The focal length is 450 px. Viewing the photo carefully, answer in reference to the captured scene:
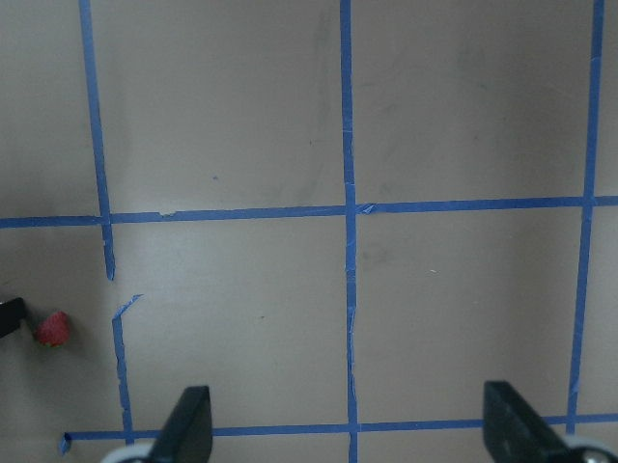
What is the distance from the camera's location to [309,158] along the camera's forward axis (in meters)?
0.44

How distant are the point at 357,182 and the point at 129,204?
0.744 ft

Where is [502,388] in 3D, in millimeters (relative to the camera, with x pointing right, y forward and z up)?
(59, 138, -48)

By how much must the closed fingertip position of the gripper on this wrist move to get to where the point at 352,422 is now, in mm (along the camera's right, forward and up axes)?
(34, 322, -147)

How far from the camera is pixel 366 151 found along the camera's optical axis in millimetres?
437

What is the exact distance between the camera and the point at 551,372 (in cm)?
47.4

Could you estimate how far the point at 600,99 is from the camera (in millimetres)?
428

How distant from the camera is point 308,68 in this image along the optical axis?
1.390 feet

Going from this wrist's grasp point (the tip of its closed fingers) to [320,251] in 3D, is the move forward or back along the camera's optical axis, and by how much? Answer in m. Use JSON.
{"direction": "forward", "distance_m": 0.292}

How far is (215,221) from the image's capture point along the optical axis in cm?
44.8

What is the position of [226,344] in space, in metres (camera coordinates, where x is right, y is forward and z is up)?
(-0.088, 0.468, -0.117)

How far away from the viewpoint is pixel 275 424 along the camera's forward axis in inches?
19.02

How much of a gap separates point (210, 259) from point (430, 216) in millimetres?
224

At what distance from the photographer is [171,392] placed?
47.7 cm

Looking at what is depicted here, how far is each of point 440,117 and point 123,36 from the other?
1.018 feet

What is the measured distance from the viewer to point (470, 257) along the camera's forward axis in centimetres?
45.4

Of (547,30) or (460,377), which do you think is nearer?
(547,30)

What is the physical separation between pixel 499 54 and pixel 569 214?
0.17 meters

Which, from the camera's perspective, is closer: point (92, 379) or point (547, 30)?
point (547, 30)

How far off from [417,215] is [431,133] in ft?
0.27

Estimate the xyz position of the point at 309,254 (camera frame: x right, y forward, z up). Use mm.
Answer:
(-1, 453, -21)

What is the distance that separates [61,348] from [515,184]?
49.4 centimetres

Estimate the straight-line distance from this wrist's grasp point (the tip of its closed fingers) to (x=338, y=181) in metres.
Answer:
0.30

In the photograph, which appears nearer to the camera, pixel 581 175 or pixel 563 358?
pixel 581 175

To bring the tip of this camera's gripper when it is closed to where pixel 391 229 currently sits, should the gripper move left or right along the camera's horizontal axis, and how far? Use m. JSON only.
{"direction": "right", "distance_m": 0.069}
